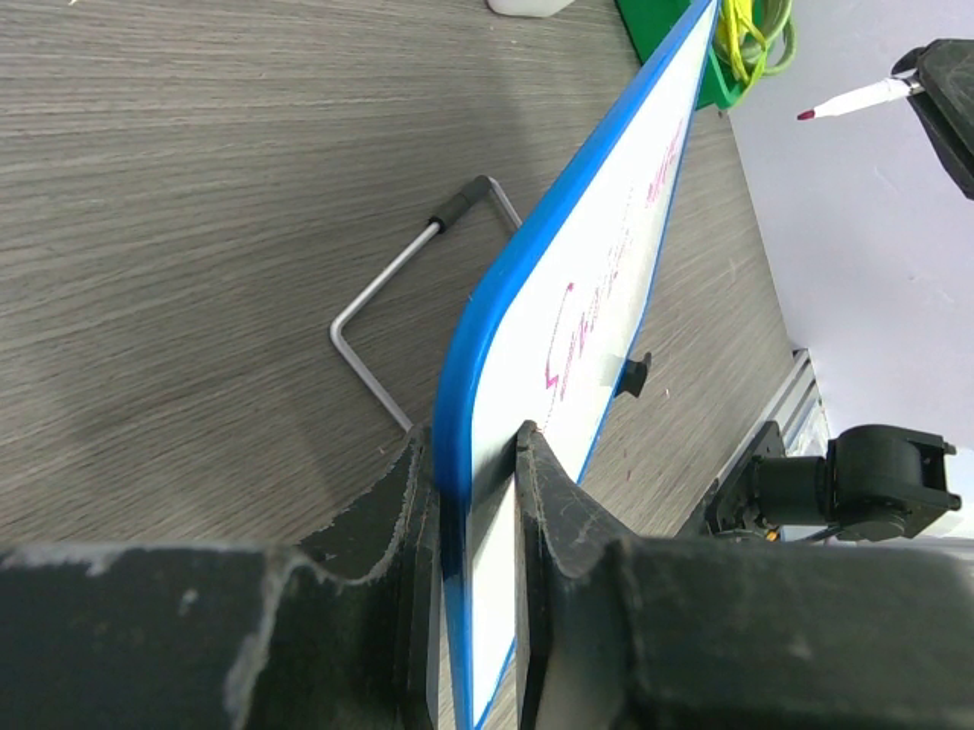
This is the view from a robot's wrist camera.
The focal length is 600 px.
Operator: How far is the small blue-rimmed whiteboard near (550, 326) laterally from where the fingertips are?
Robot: Right 0.018 m.
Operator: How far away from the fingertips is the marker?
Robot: 0.242 m.
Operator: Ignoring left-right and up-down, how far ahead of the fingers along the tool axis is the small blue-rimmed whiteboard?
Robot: 0.016 m.
